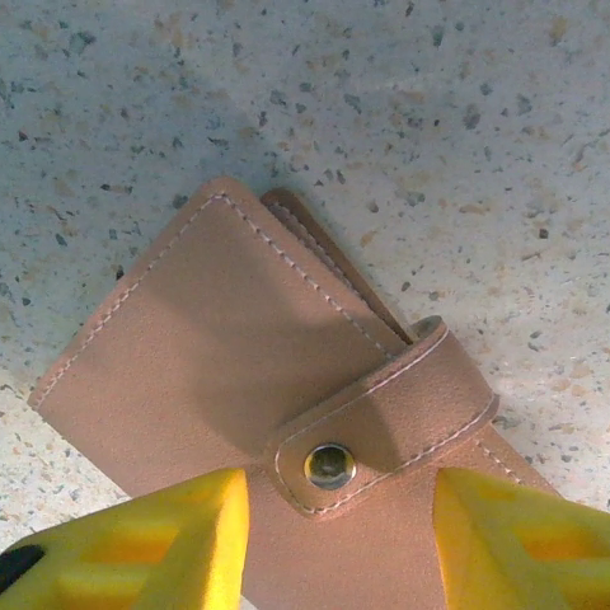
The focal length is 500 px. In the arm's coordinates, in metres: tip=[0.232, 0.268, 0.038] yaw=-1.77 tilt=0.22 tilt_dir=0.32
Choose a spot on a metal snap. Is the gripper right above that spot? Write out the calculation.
Metal snap: pixel (329, 467)
Spot straight below the gripper: (342, 486)
Error right in the image ≈ -0.003 m
Error up in the image ≈ 0.004 m
Image right, in the arm's axes = (cos(yaw), sin(yaw)) = (cos(-1.77), sin(-1.77)) = (-0.198, -0.980)
Image up, in the arm's axes = (-sin(yaw), cos(yaw)) = (0.980, -0.198)
Move = error right × image right + error up × image up = -0.003 × (-0.198, -0.980) + 0.004 × (0.980, -0.198) = (0.005, 0.002) m
Target = tip + move = (0.232, 0.268) + (0.005, 0.002) = (0.237, 0.270) m
Length of the move = √(0.005² + 0.002²) = 0.005 m
Lined up (within 0.02 m)? 0.005 < 0.02, so yes
